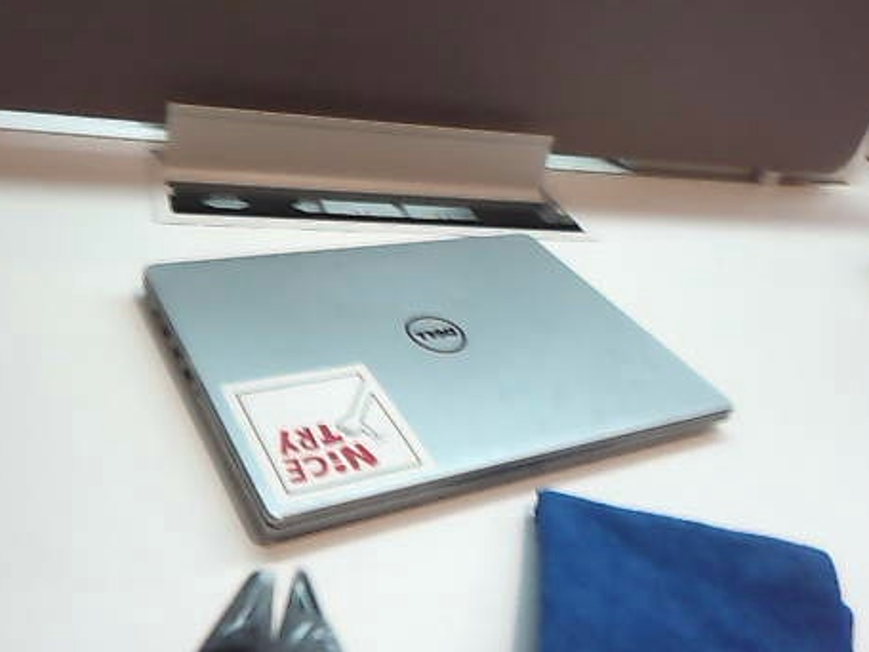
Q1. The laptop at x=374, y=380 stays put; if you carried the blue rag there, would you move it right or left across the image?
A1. left

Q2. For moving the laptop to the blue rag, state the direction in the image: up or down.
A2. down

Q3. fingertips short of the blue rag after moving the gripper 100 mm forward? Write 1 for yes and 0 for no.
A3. 1

